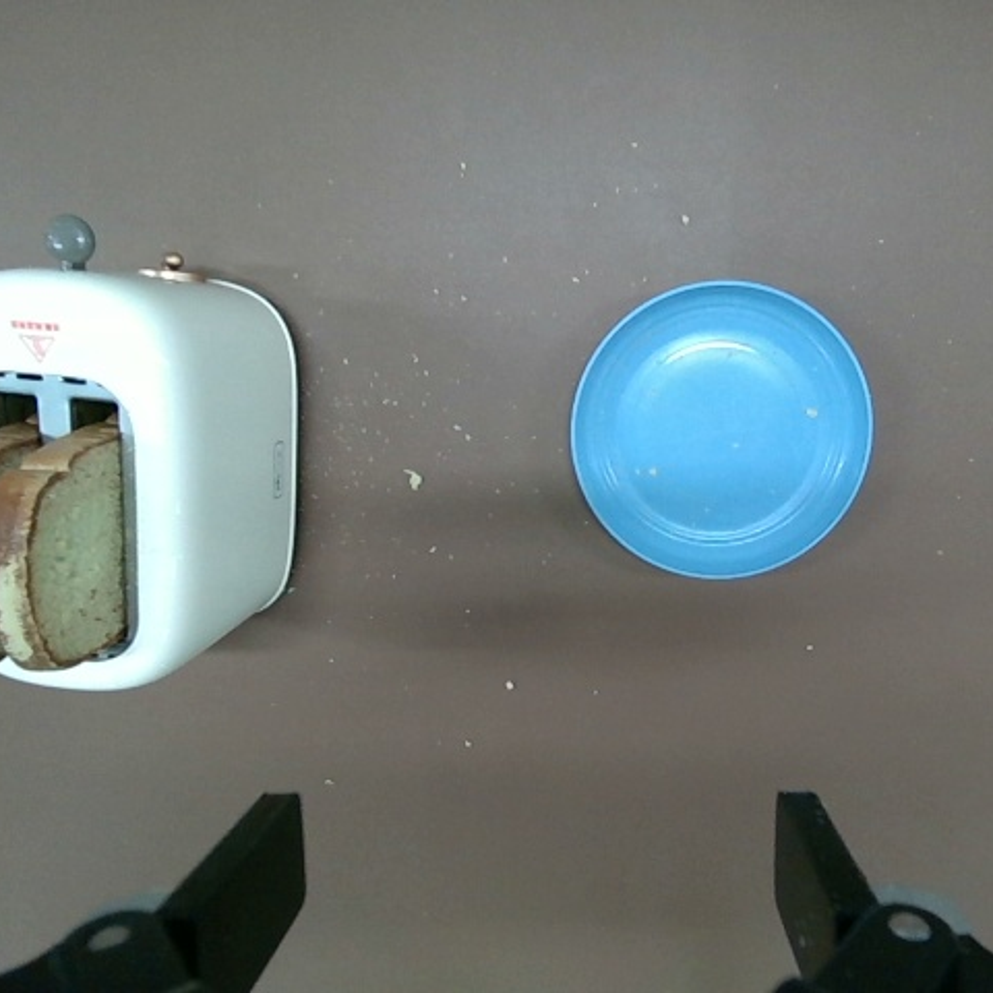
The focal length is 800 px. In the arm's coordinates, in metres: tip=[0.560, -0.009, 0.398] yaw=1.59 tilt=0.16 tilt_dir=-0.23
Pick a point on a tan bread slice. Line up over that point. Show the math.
Tan bread slice: at (54, 526)
Going straight down, the gripper lands at: (599, 458)
Offset right in the picture ≈ -0.238 m
Offset up in the picture ≈ 0.010 m, ignoring height (the point only appears below the landing spot because of the viewpoint)
Picture right, in the arm's axes = (cos(yaw), sin(yaw)) = (cos(1.59), sin(1.59)) = (-0.019, 1.000)
Picture up, in the arm's axes = (-sin(yaw), cos(yaw)) = (-1.000, -0.019)
Move = offset right × picture right + offset up × picture up = -0.238 × (-0.019, 1.000) + 0.010 × (-1.000, -0.019) = (-0.005, -0.238) m
Goal = tip + move = (0.560, -0.009) + (-0.005, -0.238) = (0.555, -0.247) m
Length of the move = √((-0.005)² + (-0.238)²) = 0.238 m
Already lined up (within 0.02 m)? 0.238 ≥ 0.02, so no
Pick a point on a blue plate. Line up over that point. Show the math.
Blue plate: at (720, 414)
Going straight down, the gripper lands at: (599, 458)
Offset right in the picture ≈ 0.083 m
Offset up in the picture ≈ 0.027 m
Picture right, in the arm's axes = (cos(yaw), sin(yaw)) = (cos(1.59), sin(1.59)) = (-0.019, 1.000)
Picture up, in the arm's axes = (-sin(yaw), cos(yaw)) = (-1.000, -0.019)
Move = offset right × picture right + offset up × picture up = 0.083 × (-0.019, 1.000) + 0.027 × (-1.000, -0.019) = (-0.029, 0.082) m
Goal = tip + move = (0.560, -0.009) + (-0.029, 0.082) = (0.531, 0.073) m
Length of the move = √((-0.029)² + 0.082²) = 0.087 m
Already lined up (within 0.02 m)? 0.087 ≥ 0.02, so no
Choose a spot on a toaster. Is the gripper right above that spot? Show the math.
Toaster: at (174, 350)
Going straight down, the gripper lands at: (599, 458)
Offset right in the picture ≈ -0.207 m
Offset up in the picture ≈ 0.083 m
Picture right, in the arm's axes = (cos(yaw), sin(yaw)) = (cos(1.59), sin(1.59)) = (-0.019, 1.000)
Picture up, in the arm's axes = (-sin(yaw), cos(yaw)) = (-1.000, -0.019)
Move = offset right × picture right + offset up × picture up = -0.207 × (-0.019, 1.000) + 0.083 × (-1.000, -0.019) = (-0.079, -0.209) m
Goal = tip + move = (0.560, -0.009) + (-0.079, -0.209) = (0.481, -0.218) m
Length of the move = √((-0.079)² + (-0.209)²) = 0.223 m
Lined up (within 0.02 m)? 0.223 ≥ 0.02, so no
